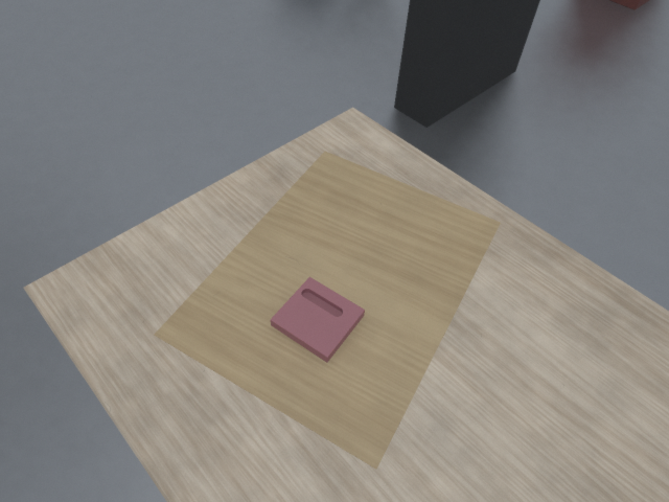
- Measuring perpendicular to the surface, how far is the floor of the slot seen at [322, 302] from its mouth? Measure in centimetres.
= 0.7
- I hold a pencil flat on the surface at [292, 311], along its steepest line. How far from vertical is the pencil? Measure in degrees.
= 90
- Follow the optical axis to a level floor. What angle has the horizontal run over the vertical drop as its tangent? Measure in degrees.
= 39
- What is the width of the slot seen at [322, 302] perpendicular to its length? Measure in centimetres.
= 1.2
